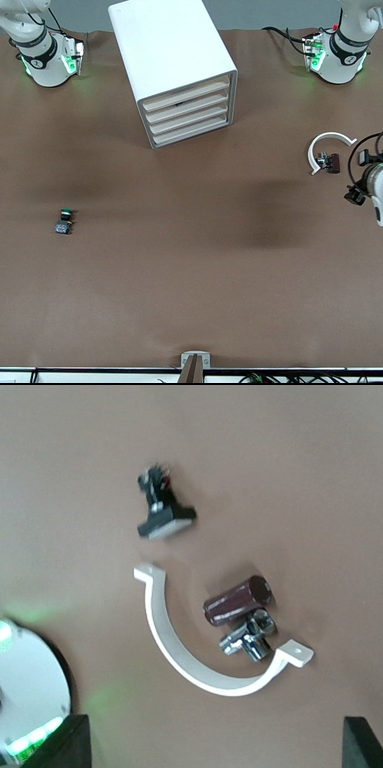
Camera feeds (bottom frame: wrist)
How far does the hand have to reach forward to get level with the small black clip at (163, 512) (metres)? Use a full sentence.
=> The along-axis distance from the fingertips to the small black clip at (163, 512) works out to 0.237 metres.
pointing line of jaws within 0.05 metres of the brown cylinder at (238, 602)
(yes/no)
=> yes
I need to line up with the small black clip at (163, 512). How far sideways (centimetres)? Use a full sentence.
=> For the fingers to line up with the small black clip at (163, 512), the hand should shift 6.4 centimetres to the left.
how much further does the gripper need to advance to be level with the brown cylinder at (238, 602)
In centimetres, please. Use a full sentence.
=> For the fingertips to be even with the brown cylinder at (238, 602), the arm must advance 21.9 centimetres.
